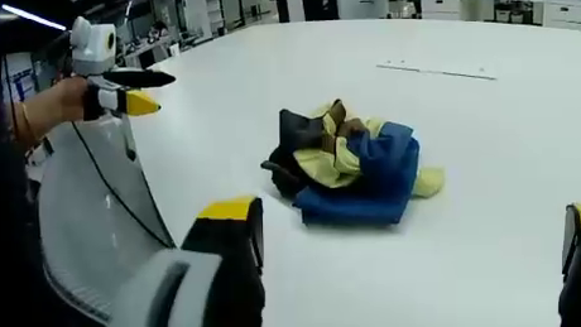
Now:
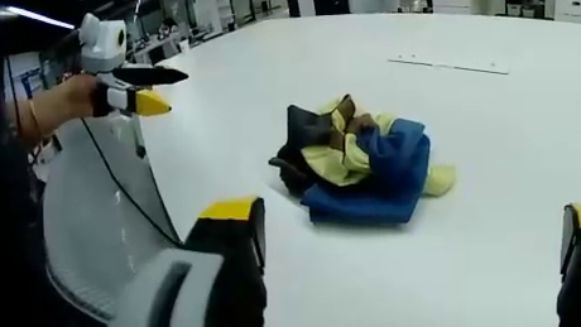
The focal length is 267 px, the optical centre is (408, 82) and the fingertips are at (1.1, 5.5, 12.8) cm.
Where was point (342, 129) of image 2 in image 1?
[333, 133]
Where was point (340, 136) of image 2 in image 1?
[331, 140]
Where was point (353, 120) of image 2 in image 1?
[343, 124]
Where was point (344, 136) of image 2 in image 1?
[335, 140]
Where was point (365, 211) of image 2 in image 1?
[356, 212]
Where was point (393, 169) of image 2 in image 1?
[383, 171]
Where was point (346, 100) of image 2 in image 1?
[337, 104]
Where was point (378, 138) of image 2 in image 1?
[368, 141]
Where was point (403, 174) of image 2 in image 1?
[393, 176]
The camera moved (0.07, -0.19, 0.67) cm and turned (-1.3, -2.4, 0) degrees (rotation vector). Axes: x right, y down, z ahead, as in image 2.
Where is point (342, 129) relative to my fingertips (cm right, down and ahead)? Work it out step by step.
Match in image 1: (333, 133)
Lens distortion: small
Corrected for the turn = (333, 133) rotated by (1.3, 2.4, 0) degrees = (345, 126)
Disparity in x = 345 - 342 = 3 px, too small to triangulate
Estimated depth ≈ 26.4 cm
Right of the camera ≈ -6.7 cm
Down from the camera ≈ 4.8 cm
Offset = (right, down, depth) - fingertips = (-6.7, 4.8, 26.4) - (1.1, 5.5, 12.8) = (-7.8, -0.7, 13.6) cm
Is that point where the fingertips would close? no
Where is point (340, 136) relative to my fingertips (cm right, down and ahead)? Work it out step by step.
Match in image 1: (331, 140)
Lens distortion: small
Corrected for the turn = (331, 140) rotated by (1.3, 2.4, 0) degrees = (343, 133)
Disparity in x = 343 - 340 = 3 px, too small to triangulate
Estimated depth ≈ 25.9 cm
Right of the camera ≈ -6.8 cm
Down from the camera ≈ 5.5 cm
Offset = (right, down, depth) - fingertips = (-6.8, 5.5, 25.9) - (1.1, 5.5, 12.8) = (-7.9, 0.0, 13.1) cm
Is that point where the fingertips would close? no
